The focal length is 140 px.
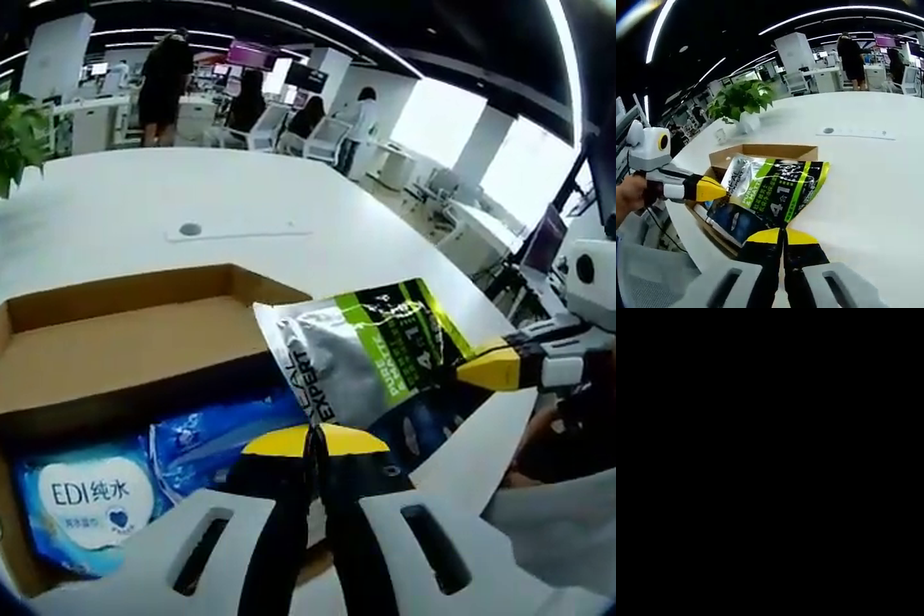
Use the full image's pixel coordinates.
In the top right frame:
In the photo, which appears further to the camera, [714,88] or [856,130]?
[714,88]

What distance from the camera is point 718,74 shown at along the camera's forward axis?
17.856ft

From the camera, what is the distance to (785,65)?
15.401 feet

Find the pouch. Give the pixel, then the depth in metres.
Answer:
(777, 186), 0.151 metres

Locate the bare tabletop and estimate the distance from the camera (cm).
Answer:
[891, 192], 19.4 cm

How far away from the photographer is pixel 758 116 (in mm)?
988

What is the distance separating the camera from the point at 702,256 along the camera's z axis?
0.826 ft

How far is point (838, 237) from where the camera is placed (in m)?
0.188

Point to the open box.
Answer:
(763, 152)

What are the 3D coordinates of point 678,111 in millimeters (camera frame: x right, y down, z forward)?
(-4439, -2137, 5253)

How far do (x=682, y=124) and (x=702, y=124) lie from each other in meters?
1.361

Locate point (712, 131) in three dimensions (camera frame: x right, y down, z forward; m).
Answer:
(-0.602, -0.245, 1.321)

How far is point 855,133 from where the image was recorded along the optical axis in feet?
1.308

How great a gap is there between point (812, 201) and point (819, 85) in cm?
311.6

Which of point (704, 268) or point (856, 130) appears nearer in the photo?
point (704, 268)

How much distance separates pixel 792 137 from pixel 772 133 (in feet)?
0.439

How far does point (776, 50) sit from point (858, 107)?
5877mm

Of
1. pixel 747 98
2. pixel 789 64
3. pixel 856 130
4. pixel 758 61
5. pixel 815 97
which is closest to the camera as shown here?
pixel 856 130

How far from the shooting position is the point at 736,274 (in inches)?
1.76

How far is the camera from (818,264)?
0.049 meters
